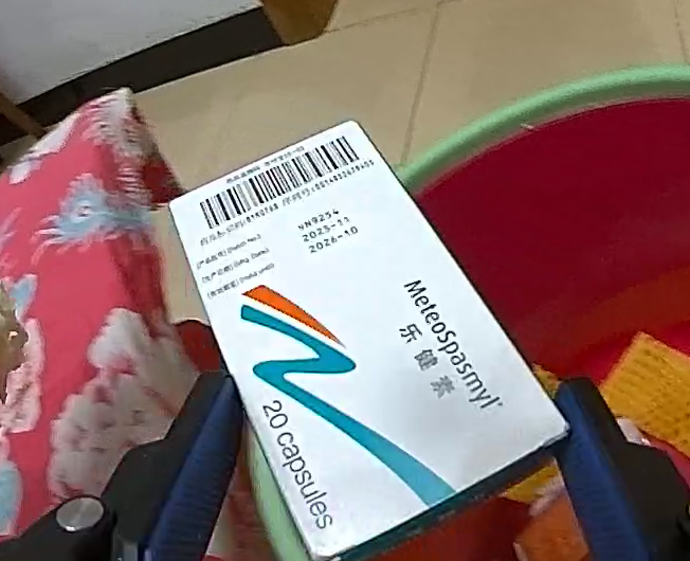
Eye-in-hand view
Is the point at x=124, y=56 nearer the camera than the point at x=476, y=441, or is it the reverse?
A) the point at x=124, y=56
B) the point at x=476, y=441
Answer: B)
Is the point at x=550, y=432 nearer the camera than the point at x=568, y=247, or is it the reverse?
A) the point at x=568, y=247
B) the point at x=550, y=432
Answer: B)
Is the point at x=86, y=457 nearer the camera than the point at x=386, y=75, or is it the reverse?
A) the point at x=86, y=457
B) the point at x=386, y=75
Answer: A)
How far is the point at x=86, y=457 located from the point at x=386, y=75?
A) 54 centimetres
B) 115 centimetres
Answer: B)
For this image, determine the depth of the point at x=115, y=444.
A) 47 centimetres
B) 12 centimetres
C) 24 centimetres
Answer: C)
